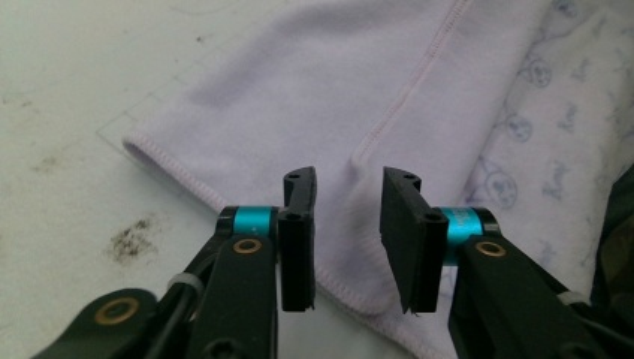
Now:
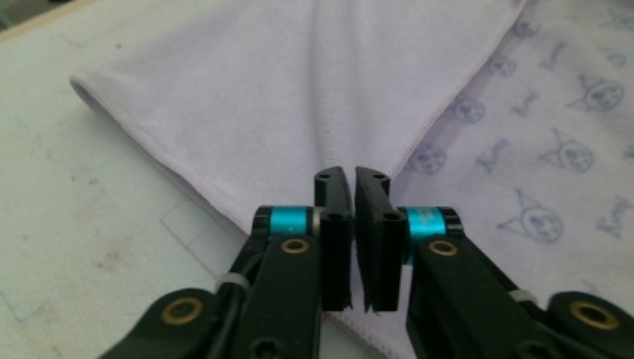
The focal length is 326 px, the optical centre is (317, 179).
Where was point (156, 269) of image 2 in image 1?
[92, 170]
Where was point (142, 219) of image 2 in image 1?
[78, 132]
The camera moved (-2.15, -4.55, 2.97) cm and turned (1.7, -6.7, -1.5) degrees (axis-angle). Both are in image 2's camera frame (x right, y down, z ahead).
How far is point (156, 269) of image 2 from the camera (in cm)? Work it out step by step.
Match in image 1: (92, 170)
Lens distortion: small
Without the rotation = (92, 170) rotated by (-1.7, 6.7, 1.5) degrees = (145, 175)
Shift in y = 175 - 269 = -94 px
Pixels from centre = 175 - 179 = -4 px
Depth = (focal length * move down - pixels from centre * move ahead) / shift = (326 * (-4.55) - (-4) * 2.97) / (-94) = (-1483.3 - (-11.88)) / (-94) = -1471.42 / (-94) = 15.7 cm
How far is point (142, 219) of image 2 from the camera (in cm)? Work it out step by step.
Match in image 1: (78, 132)
Lens distortion: small
Without the rotation = (78, 132) rotated by (-1.7, 6.7, 1.5) degrees = (134, 140)
Shift in y = 140 - 219 = -79 px
Pixels from centre = 140 - 179 = -39 px
Depth = (focal length * move down - pixels from centre * move ahead) / shift = (326 * (-4.55) - (-39) * 2.97) / (-79) = (-1483.3 - (-115.83)) / (-79) = -1367.47 / (-79) = 17.3 cm
